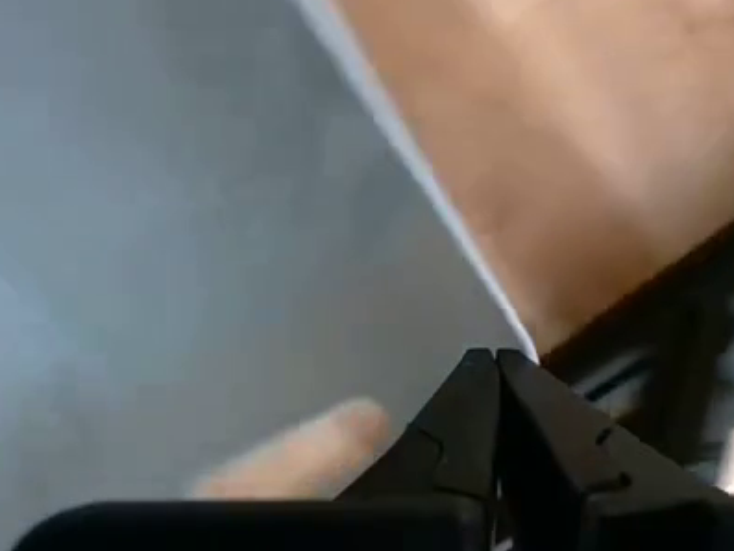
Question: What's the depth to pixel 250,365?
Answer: 20.4 cm

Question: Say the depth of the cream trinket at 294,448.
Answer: 22.9 cm

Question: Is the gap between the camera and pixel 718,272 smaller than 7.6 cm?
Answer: no

